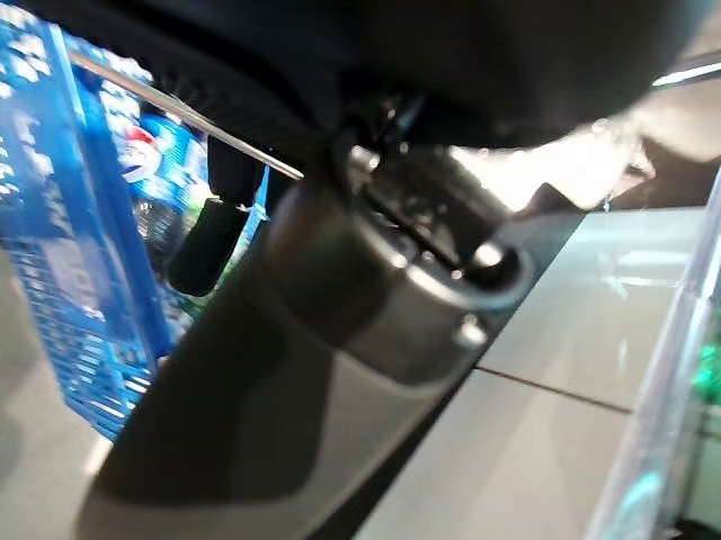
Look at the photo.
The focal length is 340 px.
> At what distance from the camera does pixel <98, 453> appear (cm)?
Its depth is about 46.9 cm.
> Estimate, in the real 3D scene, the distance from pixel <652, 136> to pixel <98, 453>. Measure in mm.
Roughly 1617 mm.
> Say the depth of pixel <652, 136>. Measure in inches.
It's roughly 43.2 in from the lens.
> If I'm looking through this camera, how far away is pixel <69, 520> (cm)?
About 45.1 cm from the camera.
